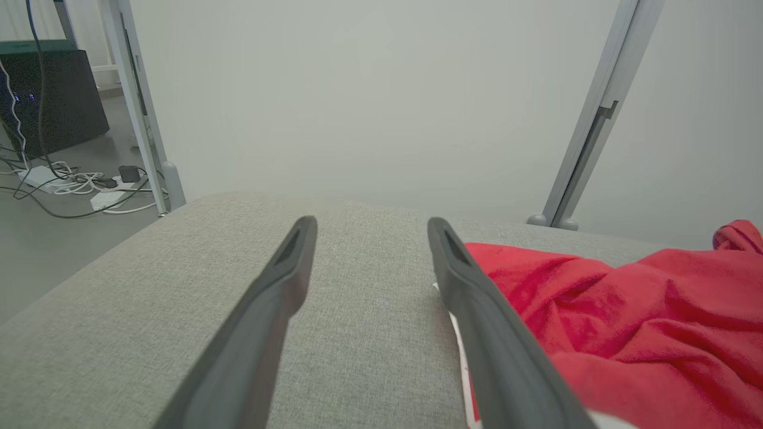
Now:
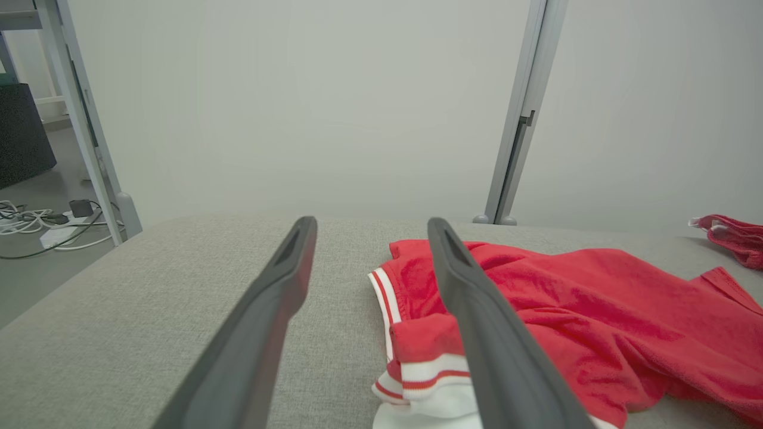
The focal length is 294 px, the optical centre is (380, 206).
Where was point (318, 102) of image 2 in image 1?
[370, 78]
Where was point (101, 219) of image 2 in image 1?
[147, 186]
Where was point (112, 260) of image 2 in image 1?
[154, 234]
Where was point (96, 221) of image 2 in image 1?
[142, 188]
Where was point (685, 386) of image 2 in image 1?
out of view
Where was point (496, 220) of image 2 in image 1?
[554, 222]
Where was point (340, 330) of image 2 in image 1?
[402, 347]
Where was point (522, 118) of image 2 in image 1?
[601, 109]
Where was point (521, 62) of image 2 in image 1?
[609, 44]
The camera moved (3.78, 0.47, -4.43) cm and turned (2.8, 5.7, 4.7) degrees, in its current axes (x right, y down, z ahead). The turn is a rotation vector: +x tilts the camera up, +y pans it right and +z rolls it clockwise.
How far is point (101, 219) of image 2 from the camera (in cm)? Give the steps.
Match in image 1: (147, 186)
Lens distortion: too large to triangulate
Estimated depth ≈ 108.4 cm
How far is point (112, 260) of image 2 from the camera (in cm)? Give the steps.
Match in image 1: (154, 234)
Lens distortion: too large to triangulate
Estimated depth ≈ 35.1 cm
